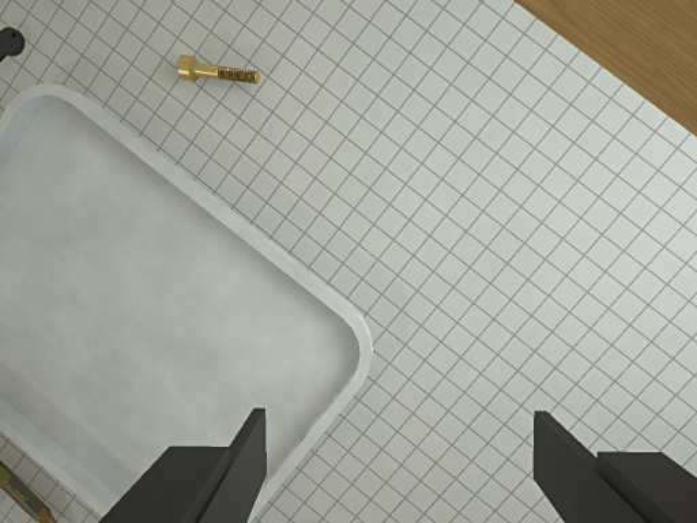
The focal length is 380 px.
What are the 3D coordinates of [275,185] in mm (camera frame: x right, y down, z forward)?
(-49, -51, 260)

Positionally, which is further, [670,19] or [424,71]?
[670,19]

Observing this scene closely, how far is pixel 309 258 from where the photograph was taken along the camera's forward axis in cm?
26.0

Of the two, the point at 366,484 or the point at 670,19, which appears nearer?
the point at 366,484

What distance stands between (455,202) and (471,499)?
199 mm

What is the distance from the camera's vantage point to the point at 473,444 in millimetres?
257

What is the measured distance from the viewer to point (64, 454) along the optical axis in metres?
0.28

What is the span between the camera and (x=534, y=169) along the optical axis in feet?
0.80

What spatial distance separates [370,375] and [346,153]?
15.0cm

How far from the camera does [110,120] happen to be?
0.830 feet

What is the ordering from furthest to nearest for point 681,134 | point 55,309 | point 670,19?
point 670,19, point 55,309, point 681,134

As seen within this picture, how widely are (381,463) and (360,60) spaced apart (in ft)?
0.89

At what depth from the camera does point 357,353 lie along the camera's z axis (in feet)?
0.84

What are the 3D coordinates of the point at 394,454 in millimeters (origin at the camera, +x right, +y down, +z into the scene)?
(31, 132, 262)

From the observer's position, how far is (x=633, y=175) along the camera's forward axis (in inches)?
9.33

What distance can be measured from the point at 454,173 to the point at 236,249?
0.503ft

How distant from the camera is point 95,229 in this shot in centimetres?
27.1
